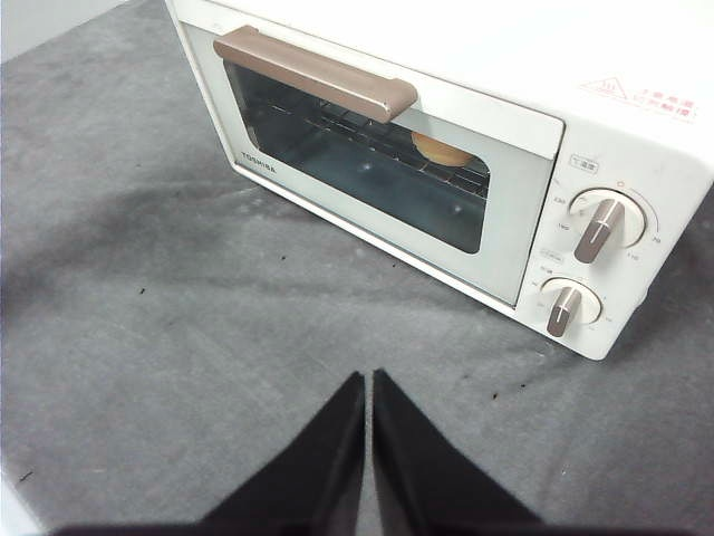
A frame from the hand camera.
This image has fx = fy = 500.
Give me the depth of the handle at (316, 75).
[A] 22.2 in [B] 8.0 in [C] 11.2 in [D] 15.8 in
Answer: [C]
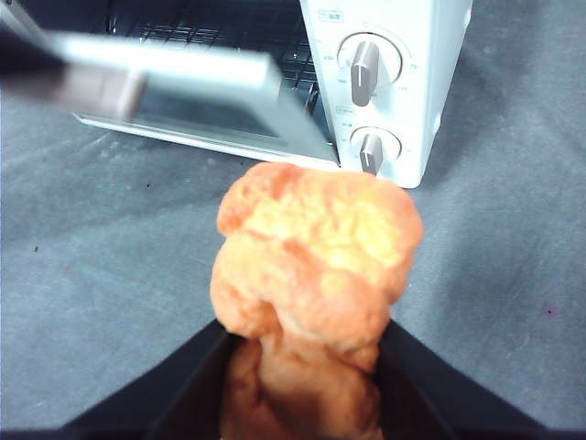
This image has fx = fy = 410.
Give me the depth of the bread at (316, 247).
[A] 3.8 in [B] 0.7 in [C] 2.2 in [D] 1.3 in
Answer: [A]
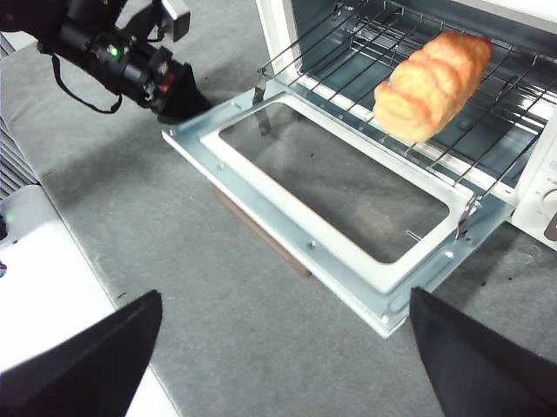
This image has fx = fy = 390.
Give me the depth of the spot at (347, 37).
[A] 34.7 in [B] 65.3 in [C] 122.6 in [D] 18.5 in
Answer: [D]
